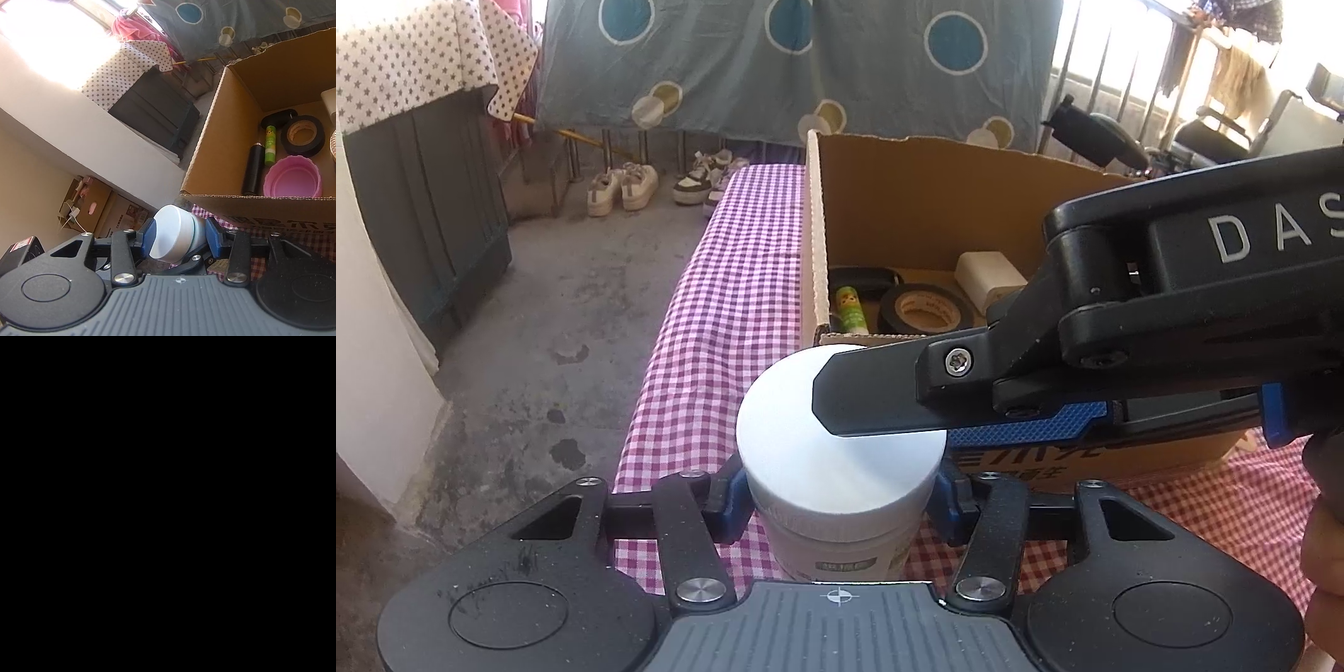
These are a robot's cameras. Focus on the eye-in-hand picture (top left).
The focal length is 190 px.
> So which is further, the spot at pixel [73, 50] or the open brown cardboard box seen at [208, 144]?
spot at pixel [73, 50]
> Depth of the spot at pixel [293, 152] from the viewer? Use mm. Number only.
204
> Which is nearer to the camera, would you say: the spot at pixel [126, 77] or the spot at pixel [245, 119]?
spot at pixel [245, 119]
